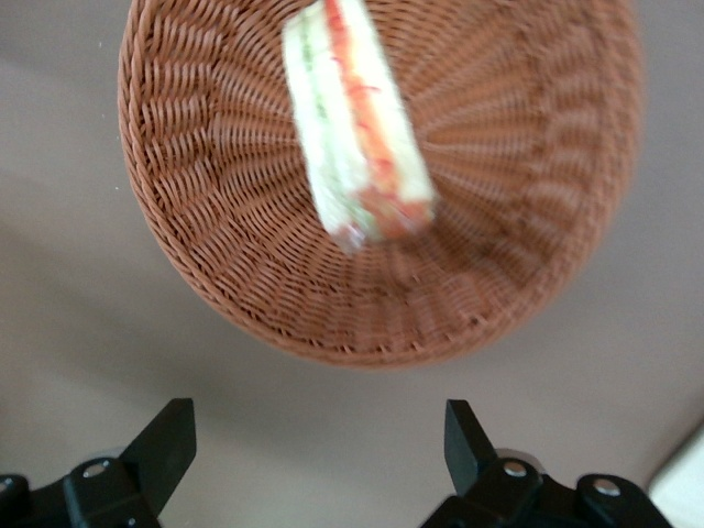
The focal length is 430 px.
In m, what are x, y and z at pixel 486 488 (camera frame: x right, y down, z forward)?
(0.030, 0.050, 0.097)

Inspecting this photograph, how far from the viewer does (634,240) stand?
28.9cm

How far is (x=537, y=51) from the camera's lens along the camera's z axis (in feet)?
0.806

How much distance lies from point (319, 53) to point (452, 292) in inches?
6.72

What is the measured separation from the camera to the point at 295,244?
1.023 feet

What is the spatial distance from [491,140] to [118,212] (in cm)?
28.3

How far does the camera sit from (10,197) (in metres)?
0.342

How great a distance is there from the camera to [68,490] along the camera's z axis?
0.099 metres

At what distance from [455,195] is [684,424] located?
26.0cm

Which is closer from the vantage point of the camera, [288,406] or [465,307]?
[465,307]

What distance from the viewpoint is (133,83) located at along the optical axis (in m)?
0.247

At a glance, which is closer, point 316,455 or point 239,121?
point 239,121

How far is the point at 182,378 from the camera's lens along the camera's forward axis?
0.385 m

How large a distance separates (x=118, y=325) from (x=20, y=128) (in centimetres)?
17.0

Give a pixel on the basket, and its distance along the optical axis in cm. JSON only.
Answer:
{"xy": [243, 276], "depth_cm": 30.6}

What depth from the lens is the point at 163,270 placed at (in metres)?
0.347

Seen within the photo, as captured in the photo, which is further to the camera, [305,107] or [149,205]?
[149,205]

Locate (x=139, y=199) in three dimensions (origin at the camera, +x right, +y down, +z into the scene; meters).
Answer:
(-0.139, -0.045, 0.274)
